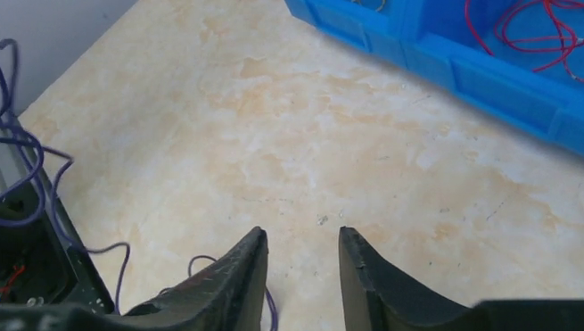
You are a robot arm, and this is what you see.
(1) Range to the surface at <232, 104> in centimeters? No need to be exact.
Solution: 39
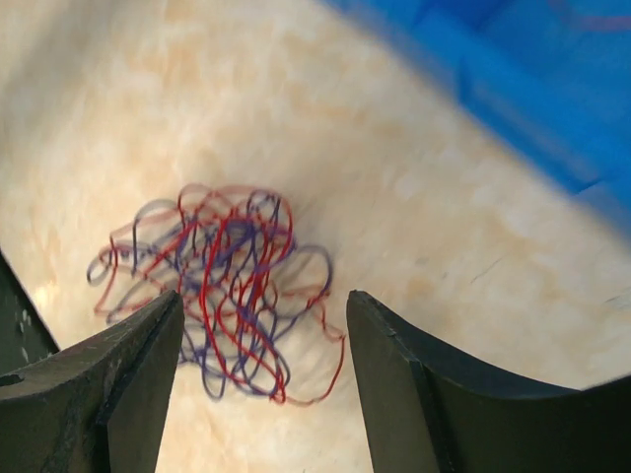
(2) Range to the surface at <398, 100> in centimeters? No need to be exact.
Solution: 25
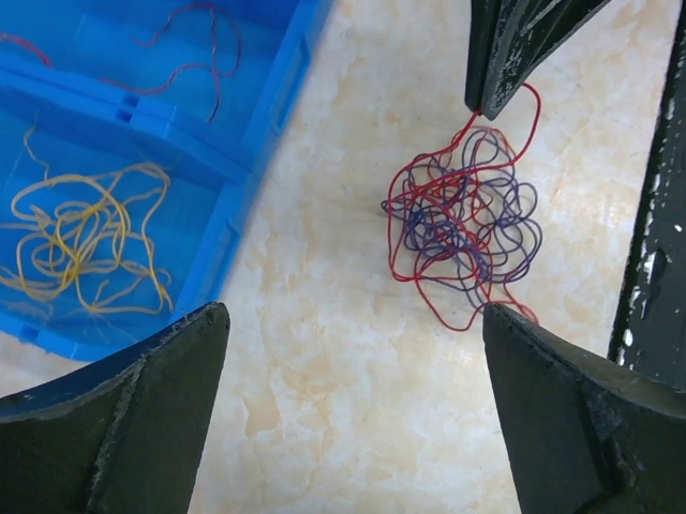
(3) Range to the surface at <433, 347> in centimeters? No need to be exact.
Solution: 36
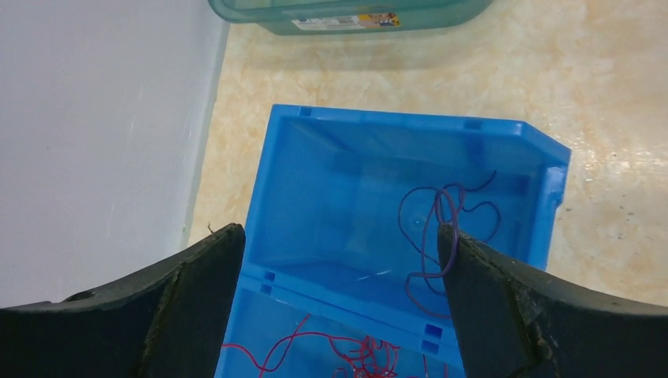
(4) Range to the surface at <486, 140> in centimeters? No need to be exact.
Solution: 24
